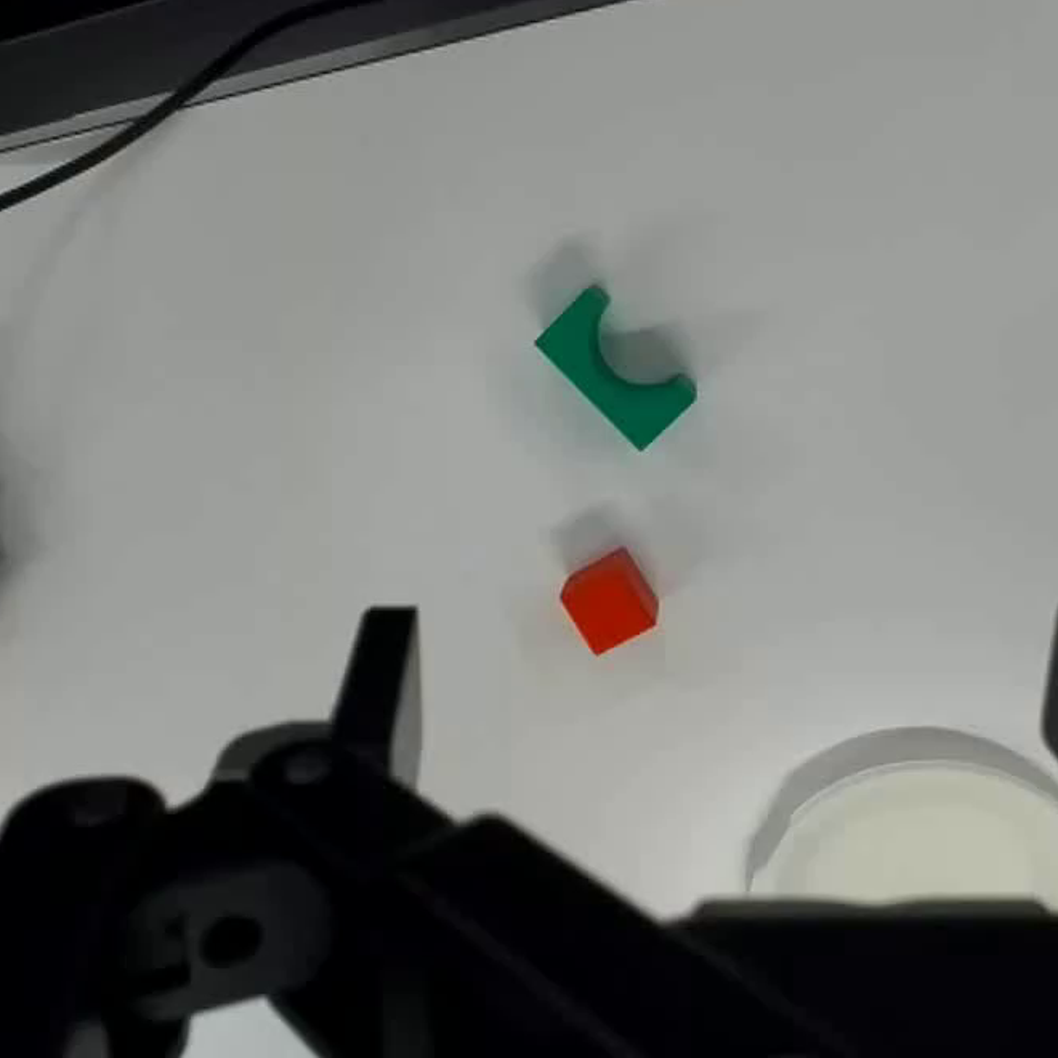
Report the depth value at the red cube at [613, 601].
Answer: Looks like 47.4 centimeters.
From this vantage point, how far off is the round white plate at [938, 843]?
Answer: About 49.9 centimeters.
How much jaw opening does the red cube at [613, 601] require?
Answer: Somewhere near 3.5 centimeters.
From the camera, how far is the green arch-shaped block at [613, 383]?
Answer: About 45.6 centimeters from the camera.
